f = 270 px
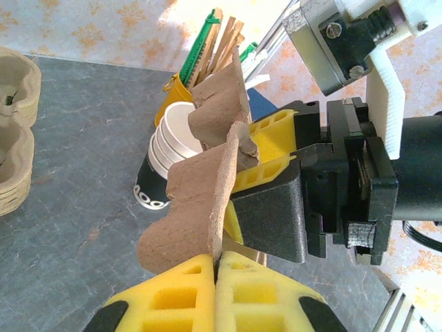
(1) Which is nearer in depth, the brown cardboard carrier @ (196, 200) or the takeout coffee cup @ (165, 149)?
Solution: brown cardboard carrier
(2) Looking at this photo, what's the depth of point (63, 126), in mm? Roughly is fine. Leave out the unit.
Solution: 421
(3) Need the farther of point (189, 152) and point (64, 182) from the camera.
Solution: point (64, 182)
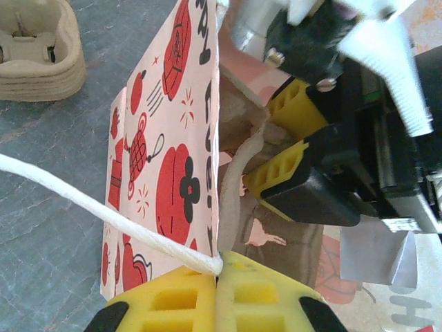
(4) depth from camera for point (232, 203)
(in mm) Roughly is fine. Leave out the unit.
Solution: 124
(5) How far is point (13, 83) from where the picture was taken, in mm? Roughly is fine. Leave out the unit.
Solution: 253
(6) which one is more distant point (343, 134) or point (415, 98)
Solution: point (343, 134)
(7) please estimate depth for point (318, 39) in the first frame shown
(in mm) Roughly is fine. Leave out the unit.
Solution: 109
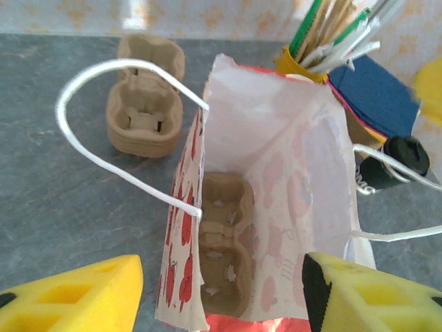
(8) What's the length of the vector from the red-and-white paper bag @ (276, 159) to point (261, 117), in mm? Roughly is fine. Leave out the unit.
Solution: 59
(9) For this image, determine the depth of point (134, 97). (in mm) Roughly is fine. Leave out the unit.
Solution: 418
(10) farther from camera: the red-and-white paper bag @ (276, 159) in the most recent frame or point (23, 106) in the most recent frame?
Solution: point (23, 106) in the most recent frame
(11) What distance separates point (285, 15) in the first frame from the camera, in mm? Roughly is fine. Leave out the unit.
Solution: 741
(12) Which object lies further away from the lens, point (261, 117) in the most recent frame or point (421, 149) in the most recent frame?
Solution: point (421, 149) in the most recent frame
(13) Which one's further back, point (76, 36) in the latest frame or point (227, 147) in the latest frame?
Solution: point (76, 36) in the latest frame
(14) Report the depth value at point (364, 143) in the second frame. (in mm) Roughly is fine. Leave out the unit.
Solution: 111
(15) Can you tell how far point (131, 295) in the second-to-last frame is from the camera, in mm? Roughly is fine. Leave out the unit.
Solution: 64
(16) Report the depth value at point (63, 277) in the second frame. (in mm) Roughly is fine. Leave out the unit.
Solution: 285
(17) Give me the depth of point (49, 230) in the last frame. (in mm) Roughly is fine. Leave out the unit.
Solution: 366
